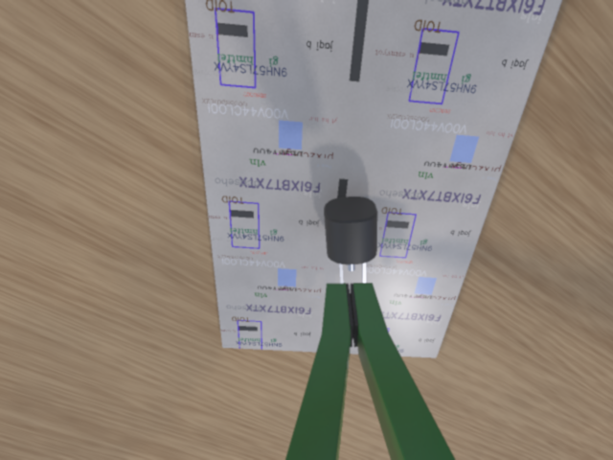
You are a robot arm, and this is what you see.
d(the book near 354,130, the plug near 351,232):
2.1 inches.
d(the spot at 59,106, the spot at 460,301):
10.6 inches.
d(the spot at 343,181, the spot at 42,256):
7.9 inches.
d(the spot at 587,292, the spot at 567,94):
5.7 inches.
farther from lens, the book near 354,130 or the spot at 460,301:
The spot at 460,301.
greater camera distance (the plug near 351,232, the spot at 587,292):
The spot at 587,292.
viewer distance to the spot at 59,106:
7.0 inches.
